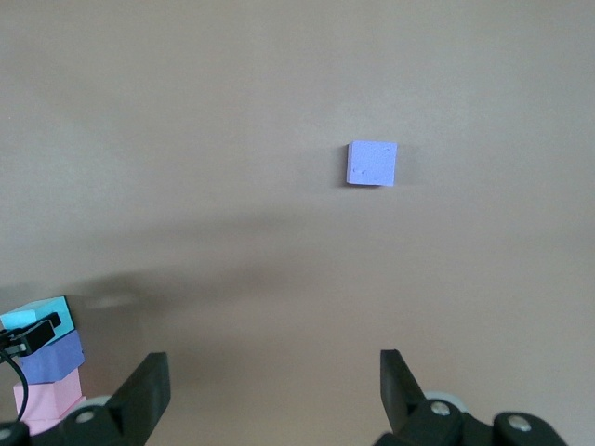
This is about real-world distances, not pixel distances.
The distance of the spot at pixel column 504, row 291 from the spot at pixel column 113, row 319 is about 643 mm.
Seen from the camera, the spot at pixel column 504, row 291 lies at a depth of 572 mm.
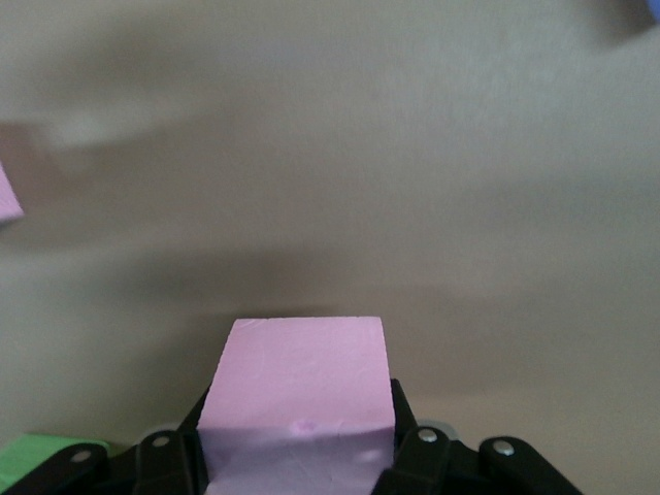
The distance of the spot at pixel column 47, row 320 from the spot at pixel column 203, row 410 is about 202 mm.
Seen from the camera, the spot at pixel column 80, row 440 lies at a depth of 278 mm.
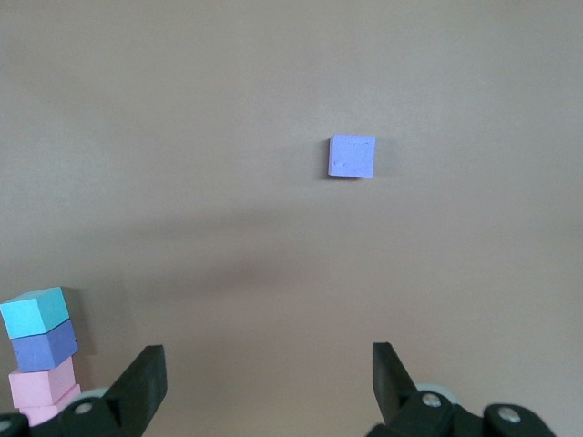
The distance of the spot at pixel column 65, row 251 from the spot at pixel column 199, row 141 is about 300 mm.
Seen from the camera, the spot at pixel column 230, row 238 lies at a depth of 590 mm.
